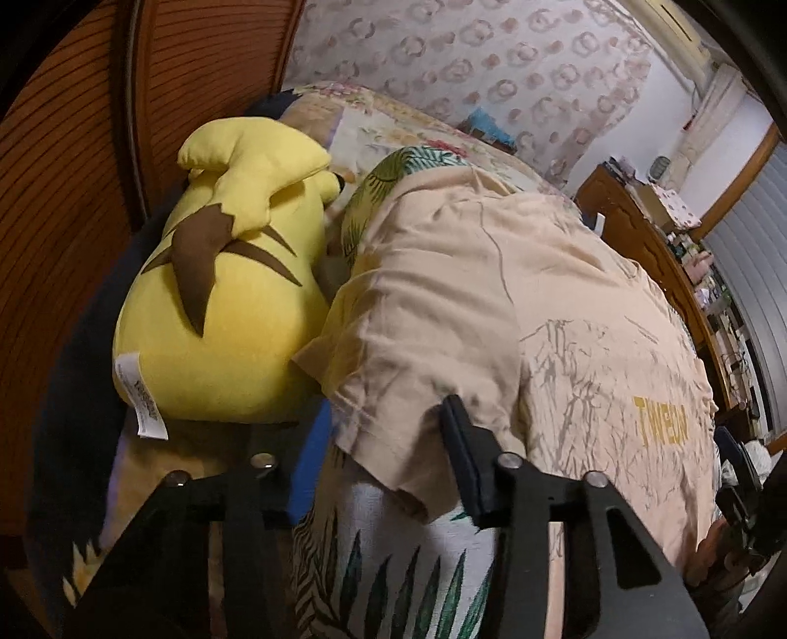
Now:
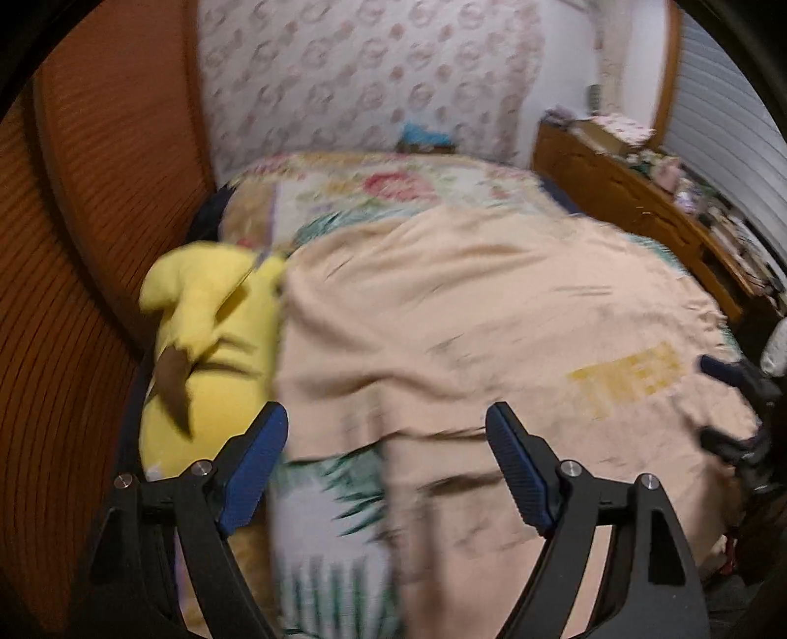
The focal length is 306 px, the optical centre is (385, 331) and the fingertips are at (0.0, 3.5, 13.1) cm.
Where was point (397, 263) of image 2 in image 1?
[515, 226]
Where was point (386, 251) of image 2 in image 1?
[506, 210]
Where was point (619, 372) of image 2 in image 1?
[658, 414]
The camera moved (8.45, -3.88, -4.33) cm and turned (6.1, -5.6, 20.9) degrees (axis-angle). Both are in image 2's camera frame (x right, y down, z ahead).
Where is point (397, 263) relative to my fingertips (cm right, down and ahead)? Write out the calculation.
In image 1: (515, 226)
Lens distortion: too large to triangulate
Estimated depth: about 26.6 cm
Right of the camera = (x - centre x) * depth / focal length = (397 - 385) * 26.6 / 306 = 1.0 cm
Down from the camera = (y - centre y) * depth / focal length = (263 - 331) * 26.6 / 306 = -5.9 cm
Offset = (right, down, depth) - fingertips = (1.0, -5.9, 26.6) - (0.0, 3.5, 13.1) = (1.0, -9.4, 13.5) cm
Is that point where the fingertips would close? no
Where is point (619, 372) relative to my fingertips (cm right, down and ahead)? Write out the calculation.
In image 1: (658, 414)
Lens distortion: too large to triangulate
Estimated depth: about 20.5 cm
Right of the camera: about 20.2 cm
Down from the camera: about 3.5 cm
Offset = (right, down, depth) - fingertips = (20.2, 3.5, 20.5) - (0.0, 3.5, 13.1) = (20.2, 0.0, 7.4) cm
Is that point where the fingertips would close? no
